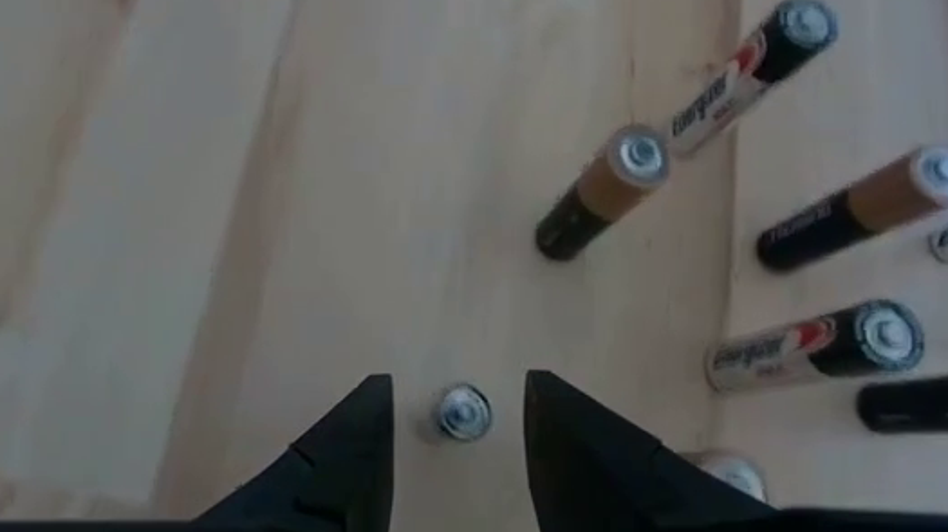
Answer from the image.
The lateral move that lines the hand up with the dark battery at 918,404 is 0.116 m right.
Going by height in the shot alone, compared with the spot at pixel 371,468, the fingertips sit higher.
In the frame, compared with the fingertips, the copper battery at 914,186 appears higher.
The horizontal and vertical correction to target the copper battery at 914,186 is 0.097 m right and 0.035 m up.
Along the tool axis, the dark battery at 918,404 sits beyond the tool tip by 0.027 m.
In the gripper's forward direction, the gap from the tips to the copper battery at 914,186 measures 0.024 m.
